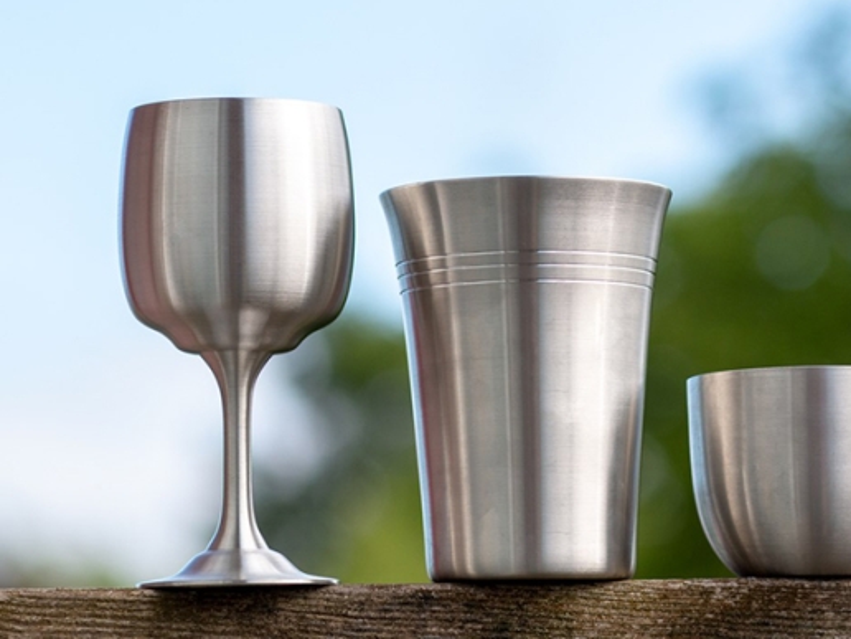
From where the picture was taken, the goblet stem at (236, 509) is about 0.64 meters away.
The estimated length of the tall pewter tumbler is 0.11 meters.
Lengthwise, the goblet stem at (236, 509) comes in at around 0.07 meters.
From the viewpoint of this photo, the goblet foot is 0.62 meters away.
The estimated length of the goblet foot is 0.06 meters.
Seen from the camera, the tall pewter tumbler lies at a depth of 0.63 meters.
